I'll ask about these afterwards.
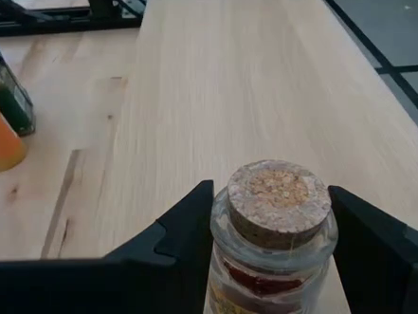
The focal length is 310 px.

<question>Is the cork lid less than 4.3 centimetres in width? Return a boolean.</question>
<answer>True</answer>
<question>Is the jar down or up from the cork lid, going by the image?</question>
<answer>Down.</answer>
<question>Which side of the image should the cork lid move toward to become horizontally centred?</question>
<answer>Left.</answer>
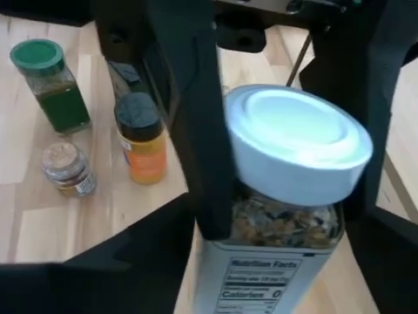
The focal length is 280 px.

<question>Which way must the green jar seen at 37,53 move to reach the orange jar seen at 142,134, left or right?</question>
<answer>Right.</answer>
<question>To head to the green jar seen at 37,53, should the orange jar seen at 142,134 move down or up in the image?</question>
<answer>Up.</answer>
